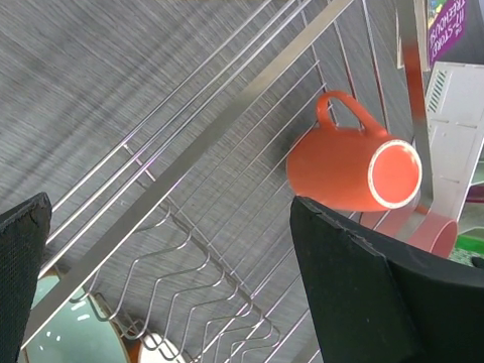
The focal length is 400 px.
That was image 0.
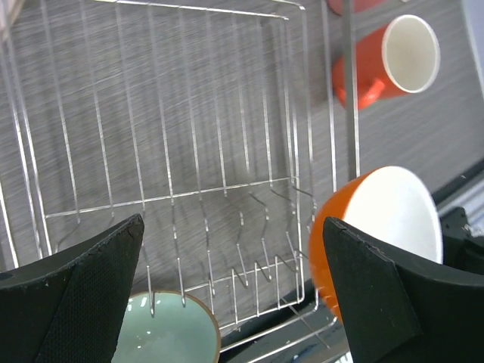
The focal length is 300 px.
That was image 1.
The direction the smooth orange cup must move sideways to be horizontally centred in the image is left.
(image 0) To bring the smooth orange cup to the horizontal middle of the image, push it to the left.
